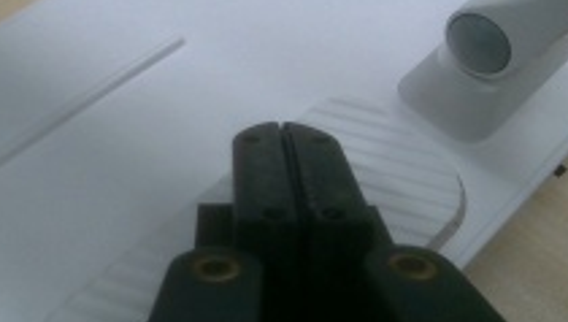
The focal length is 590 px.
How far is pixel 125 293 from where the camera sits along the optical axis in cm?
8.8

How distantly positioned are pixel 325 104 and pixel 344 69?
0.059 feet

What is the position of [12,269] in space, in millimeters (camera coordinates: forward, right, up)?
(115, -55, -22)

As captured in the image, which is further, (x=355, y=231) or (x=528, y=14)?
(x=528, y=14)

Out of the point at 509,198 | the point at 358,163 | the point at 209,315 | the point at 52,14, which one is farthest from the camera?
the point at 52,14

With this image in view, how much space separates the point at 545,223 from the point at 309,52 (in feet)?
0.225

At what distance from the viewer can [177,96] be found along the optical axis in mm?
138

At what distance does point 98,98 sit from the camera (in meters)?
0.136

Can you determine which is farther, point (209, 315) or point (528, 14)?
point (528, 14)

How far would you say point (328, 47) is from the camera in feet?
0.487

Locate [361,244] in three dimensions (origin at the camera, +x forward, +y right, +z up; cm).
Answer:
(7.6, 1.0, -1.1)

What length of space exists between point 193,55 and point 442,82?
5.9 cm

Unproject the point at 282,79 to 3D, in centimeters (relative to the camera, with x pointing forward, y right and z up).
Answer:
(14.2, -0.1, 2.0)

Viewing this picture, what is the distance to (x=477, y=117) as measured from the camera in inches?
5.20

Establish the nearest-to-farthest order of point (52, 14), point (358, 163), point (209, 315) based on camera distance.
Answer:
point (209, 315) < point (358, 163) < point (52, 14)

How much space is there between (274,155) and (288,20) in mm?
72

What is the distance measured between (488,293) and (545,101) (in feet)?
0.150

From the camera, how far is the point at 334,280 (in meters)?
0.077

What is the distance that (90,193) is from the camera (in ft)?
0.406

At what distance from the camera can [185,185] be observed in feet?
0.401

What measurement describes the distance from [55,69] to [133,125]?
0.028 metres

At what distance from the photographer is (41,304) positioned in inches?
4.11

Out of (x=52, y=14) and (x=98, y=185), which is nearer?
(x=98, y=185)
